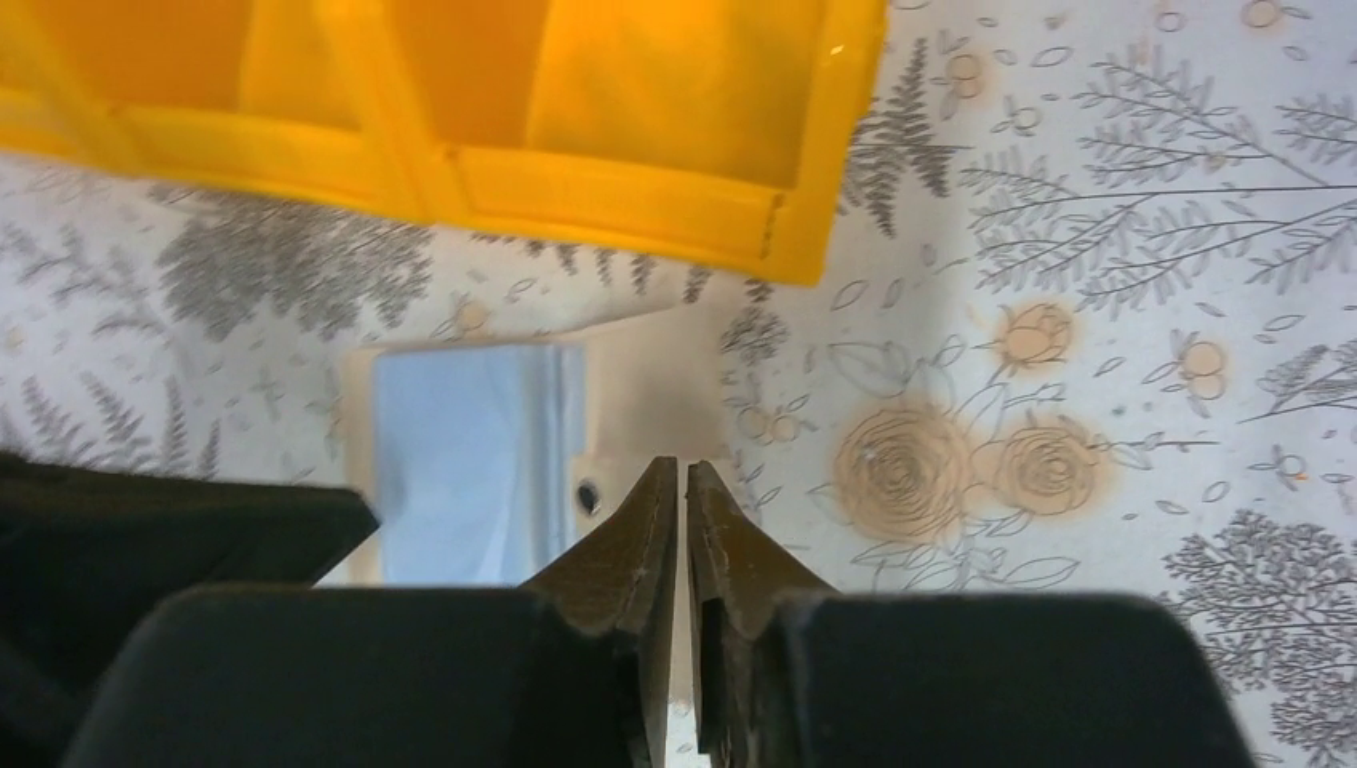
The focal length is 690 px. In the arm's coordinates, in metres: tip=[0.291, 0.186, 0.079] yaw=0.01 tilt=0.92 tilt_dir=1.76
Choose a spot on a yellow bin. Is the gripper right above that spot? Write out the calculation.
Yellow bin: at (629, 124)
Where the gripper would land: (737, 454)
Offset right in the image ~ -0.034 m
Offset up in the image ~ 0.108 m
Image right, in the arm's axes = (cos(yaw), sin(yaw)) = (cos(0.01), sin(0.01)) = (1.000, 0.010)
Image up, in the arm's axes = (-sin(yaw), cos(yaw)) = (-0.010, 1.000)
Move = offset right * image right + offset up * image up = -0.034 * (1.000, 0.010) + 0.108 * (-0.010, 1.000) = (-0.035, 0.108) m
Goal = tip + move = (0.291, 0.186) + (-0.035, 0.108) = (0.256, 0.294) m
Length of the move = sqrt((-0.035)**2 + 0.108**2) = 0.114 m
Lined up (within 0.02 m)? 0.114 >= 0.02, so no
